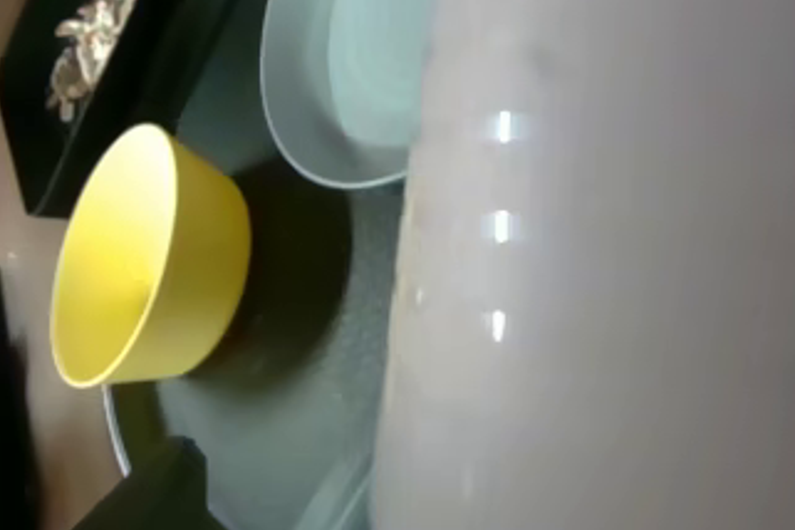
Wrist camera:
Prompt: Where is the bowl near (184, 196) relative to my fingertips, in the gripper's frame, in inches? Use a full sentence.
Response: It's 2.5 in left, 2.8 in down and 8.8 in forward in the gripper's frame.

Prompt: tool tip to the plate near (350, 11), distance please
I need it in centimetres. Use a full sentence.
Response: The plate near (350, 11) is located 27.5 cm from the end effector's fingertips.

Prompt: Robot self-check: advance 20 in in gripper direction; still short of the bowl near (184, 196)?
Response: Nope

